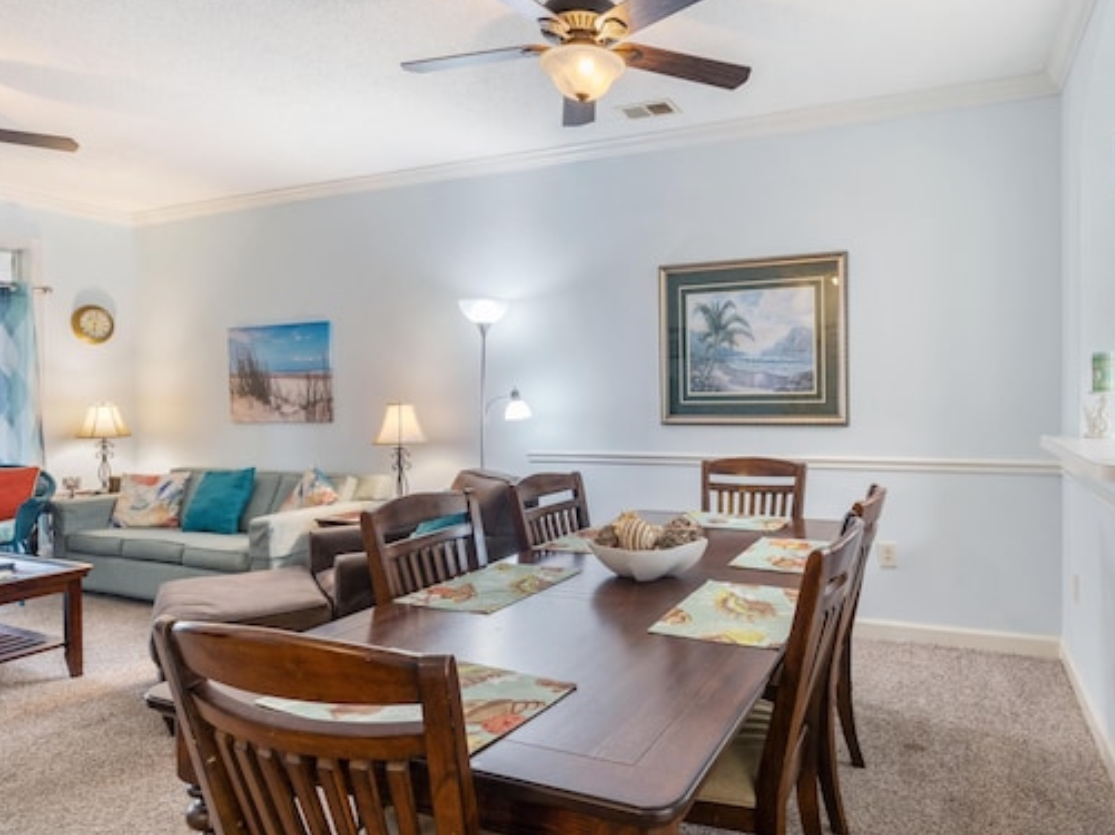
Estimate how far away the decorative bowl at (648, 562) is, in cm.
182.0
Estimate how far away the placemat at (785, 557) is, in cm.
207.4
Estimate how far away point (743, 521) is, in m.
2.551
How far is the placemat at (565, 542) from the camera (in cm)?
227.9
